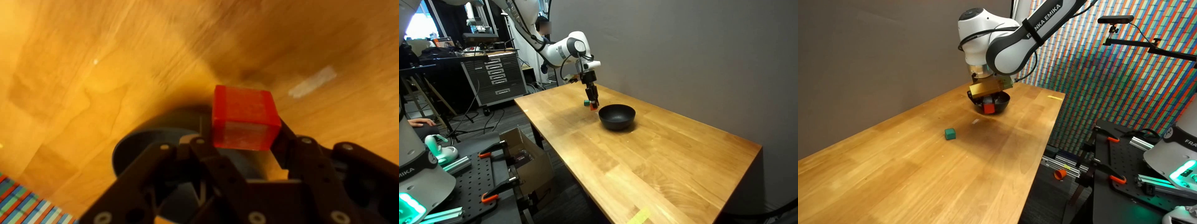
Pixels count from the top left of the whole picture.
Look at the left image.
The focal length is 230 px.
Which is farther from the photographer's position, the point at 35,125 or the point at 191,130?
the point at 35,125

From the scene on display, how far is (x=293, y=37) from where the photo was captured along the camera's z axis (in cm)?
18.7

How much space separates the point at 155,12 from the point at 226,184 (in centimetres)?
17.3

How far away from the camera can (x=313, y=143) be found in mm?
123

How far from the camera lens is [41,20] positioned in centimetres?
24.0

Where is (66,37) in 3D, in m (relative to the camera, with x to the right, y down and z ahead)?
(-0.144, -0.082, 0.244)

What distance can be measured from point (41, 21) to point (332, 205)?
11.65 inches

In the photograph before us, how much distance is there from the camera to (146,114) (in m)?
0.28

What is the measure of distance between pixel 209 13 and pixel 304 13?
74 millimetres

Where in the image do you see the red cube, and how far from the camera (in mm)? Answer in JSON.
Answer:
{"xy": [246, 107], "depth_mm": 157}

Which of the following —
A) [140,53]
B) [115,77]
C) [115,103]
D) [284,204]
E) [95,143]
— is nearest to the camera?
[284,204]

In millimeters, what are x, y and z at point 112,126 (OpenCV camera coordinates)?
(-121, 19, 315)

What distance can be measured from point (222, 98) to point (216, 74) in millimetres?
66

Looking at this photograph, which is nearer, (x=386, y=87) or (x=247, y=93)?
(x=247, y=93)

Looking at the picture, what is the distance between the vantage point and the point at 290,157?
0.424 feet

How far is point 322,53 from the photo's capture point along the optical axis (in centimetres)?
18.8

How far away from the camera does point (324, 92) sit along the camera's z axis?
8.18 inches

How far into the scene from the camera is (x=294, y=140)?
0.13 m
